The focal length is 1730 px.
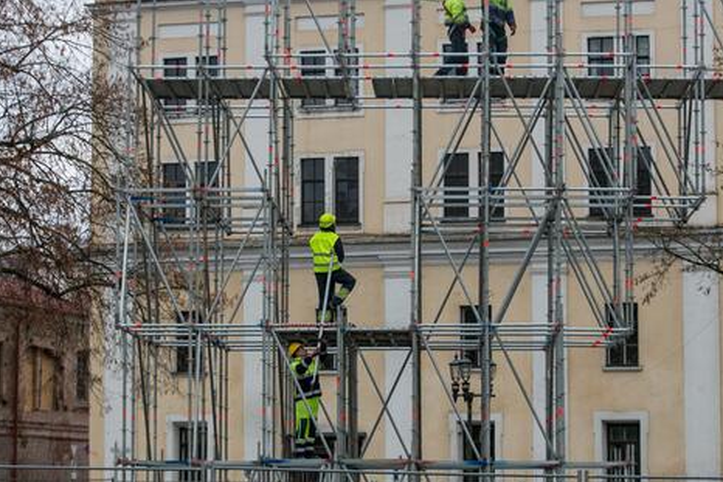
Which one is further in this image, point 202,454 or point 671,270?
point 671,270

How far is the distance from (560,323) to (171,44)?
84.3ft

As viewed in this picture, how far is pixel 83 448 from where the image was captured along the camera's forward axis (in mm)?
58584

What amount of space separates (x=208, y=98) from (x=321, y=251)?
346 cm

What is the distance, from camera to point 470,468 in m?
22.8

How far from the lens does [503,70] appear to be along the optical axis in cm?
2539

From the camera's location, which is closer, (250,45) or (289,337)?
(289,337)

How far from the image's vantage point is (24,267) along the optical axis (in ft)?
94.0

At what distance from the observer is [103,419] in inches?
1862

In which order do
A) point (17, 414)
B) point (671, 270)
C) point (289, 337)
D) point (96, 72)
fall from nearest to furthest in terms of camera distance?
point (289, 337) → point (96, 72) → point (671, 270) → point (17, 414)

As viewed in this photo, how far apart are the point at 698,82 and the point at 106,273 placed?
11.6 meters

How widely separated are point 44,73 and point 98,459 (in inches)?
825

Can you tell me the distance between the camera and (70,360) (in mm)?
59339

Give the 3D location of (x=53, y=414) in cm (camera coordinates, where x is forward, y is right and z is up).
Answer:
(5766, -1027, -580)

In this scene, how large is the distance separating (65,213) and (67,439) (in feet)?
106

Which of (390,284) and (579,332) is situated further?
(390,284)

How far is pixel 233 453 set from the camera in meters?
44.7

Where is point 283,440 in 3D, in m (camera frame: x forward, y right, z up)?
(26.28, -1.19, -3.04)

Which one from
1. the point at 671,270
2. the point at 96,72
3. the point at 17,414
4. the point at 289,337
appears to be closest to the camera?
the point at 289,337

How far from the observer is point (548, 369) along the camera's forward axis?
25992 millimetres

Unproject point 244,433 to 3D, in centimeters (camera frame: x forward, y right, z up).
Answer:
(4501, -305, -501)

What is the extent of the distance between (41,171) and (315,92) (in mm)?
4657

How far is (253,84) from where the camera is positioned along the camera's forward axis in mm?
25813
